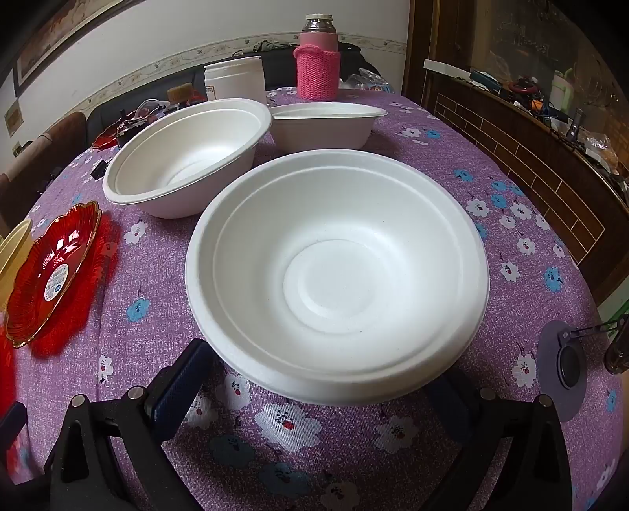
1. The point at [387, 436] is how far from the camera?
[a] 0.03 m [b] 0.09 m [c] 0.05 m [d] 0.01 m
[b]
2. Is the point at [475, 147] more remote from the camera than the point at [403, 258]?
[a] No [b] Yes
[b]
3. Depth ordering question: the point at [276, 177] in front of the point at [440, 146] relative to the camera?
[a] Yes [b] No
[a]
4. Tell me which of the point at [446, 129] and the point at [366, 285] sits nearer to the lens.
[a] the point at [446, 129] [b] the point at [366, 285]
[b]
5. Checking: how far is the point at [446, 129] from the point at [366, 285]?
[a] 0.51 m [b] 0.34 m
[b]
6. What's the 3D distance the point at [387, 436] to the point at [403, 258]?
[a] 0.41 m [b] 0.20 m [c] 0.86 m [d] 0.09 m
[d]
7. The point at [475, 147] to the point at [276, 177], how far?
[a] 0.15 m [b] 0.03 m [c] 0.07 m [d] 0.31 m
[d]
